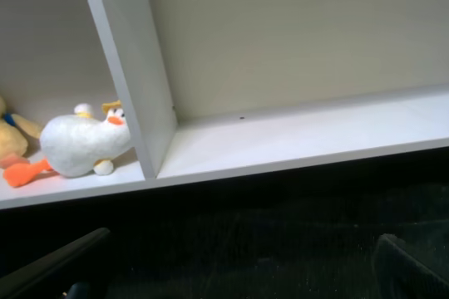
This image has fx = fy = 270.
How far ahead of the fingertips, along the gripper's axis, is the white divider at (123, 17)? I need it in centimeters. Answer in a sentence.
The gripper's remaining advance to be level with the white divider at (123, 17) is 24.3 cm.
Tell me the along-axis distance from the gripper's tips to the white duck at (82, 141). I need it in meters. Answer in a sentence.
The approach-axis offset between the TCP and the white duck at (82, 141) is 0.205 m.
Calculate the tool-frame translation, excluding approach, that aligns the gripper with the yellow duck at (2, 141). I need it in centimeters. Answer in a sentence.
Aligning the claw with the yellow duck at (2, 141) in the tool frame takes 34.3 cm to the left and 9.2 cm down.
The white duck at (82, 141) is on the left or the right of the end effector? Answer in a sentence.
The white duck at (82, 141) is positioned to the gripper's left.
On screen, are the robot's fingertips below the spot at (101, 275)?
No.
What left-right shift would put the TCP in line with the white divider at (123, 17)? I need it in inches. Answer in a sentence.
Taken left-right from the claw, the white divider at (123, 17) is located 5.2 in to the left.
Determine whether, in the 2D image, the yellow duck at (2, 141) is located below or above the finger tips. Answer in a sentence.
In the 2D image, the yellow duck at (2, 141) is above the finger tips.
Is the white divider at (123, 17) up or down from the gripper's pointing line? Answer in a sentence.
For pointing at the white divider at (123, 17), the required vertical shift in the gripper's own frame is up.
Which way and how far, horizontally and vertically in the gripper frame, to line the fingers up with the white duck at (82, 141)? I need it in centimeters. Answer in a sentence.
Aligning the claw with the white duck at (82, 141) in the tool frame takes 19.2 cm to the left and 6.4 cm down.
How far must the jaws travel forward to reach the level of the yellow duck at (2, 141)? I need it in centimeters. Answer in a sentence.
In the pointing direction, the distance still to close between the jaws and the yellow duck at (2, 141) is 26.0 cm.
